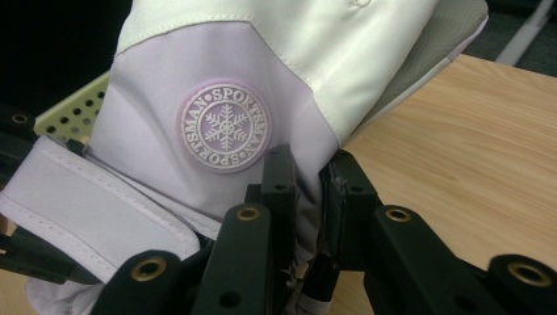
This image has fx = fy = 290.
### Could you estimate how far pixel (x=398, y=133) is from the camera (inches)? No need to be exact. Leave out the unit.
12

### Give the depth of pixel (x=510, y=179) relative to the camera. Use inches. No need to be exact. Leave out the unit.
10

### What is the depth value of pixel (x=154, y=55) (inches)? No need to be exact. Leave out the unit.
3

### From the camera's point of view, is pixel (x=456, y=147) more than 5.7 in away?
yes

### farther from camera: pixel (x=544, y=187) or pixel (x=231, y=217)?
pixel (x=544, y=187)

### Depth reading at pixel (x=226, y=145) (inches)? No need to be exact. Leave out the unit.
4

